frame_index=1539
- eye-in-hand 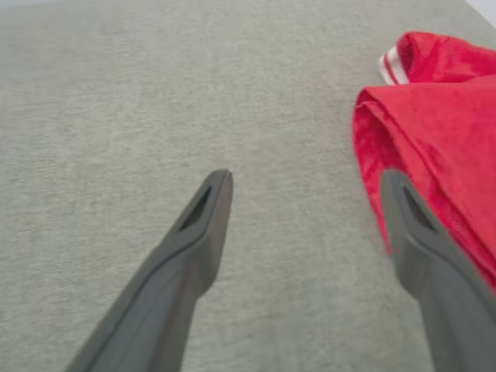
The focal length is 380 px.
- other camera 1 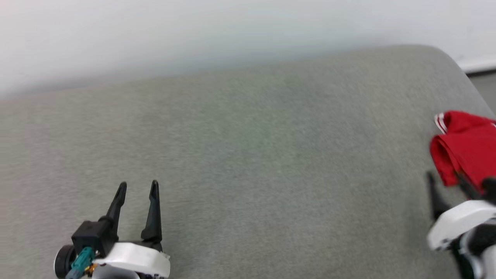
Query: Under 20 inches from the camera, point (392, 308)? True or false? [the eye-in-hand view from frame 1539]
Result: True
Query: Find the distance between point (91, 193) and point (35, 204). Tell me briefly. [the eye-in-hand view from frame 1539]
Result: Just about 1.2 inches.
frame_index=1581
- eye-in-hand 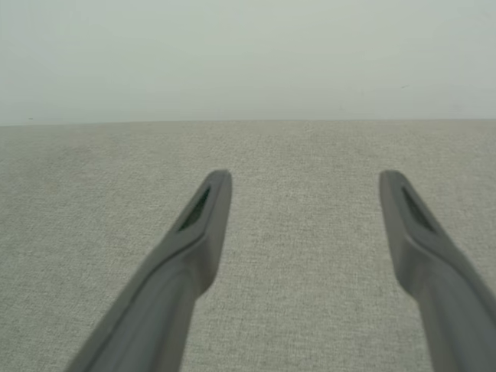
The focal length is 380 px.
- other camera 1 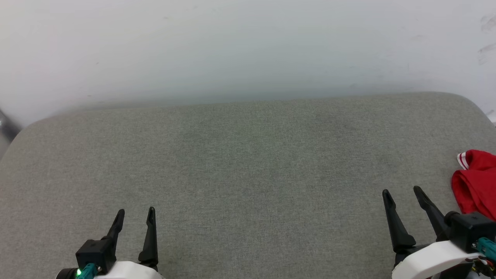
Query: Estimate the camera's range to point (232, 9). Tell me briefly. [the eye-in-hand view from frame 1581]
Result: The camera is 23.4 inches from point (232, 9).
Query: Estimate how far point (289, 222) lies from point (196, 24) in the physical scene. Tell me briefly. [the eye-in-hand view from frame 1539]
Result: Estimated: 8.2 inches.
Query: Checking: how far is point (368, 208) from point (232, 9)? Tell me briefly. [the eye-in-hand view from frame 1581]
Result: That's roughly 16.7 inches.
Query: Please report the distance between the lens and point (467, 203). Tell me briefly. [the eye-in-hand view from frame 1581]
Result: 12.5 inches from the camera.
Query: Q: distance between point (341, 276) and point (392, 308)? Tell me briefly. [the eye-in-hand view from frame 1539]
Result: The distance is about 1.1 inches.
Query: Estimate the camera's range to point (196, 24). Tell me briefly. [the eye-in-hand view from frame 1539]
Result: Looks like 12.5 inches.
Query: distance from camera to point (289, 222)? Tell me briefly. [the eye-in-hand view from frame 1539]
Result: Roughly 7.7 inches.
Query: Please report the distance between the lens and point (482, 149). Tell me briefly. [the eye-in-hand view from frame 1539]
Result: That's 6.7 inches.
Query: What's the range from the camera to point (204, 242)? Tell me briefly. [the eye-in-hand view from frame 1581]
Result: Depth: 3.4 inches.
